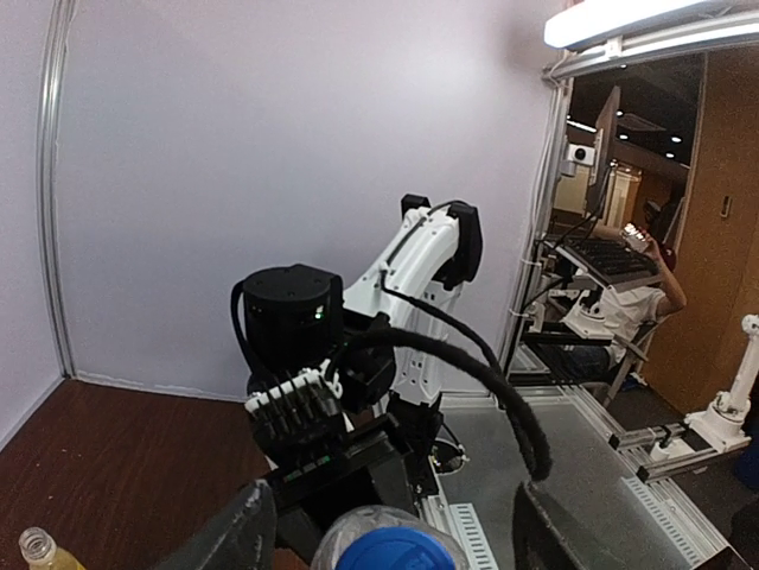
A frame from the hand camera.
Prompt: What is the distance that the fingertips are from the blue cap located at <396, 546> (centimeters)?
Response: 1.4 centimeters.

